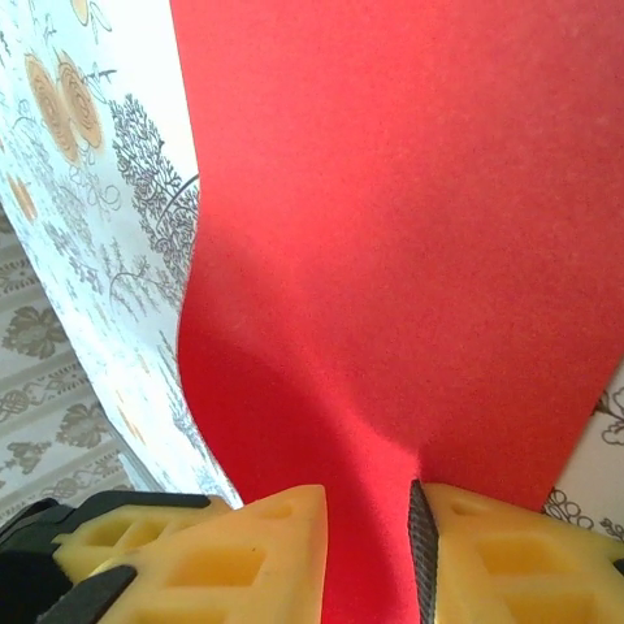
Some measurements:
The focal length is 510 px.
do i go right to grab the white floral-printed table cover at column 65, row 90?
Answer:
no
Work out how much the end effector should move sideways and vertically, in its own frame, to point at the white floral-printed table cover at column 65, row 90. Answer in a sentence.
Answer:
It's 100 millimeters left and 68 millimeters up.
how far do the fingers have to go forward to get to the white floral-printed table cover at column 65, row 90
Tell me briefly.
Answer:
Approximately 113 millimeters.
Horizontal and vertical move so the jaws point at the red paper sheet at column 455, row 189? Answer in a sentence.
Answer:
Shift it 9 millimeters right and 59 millimeters up.
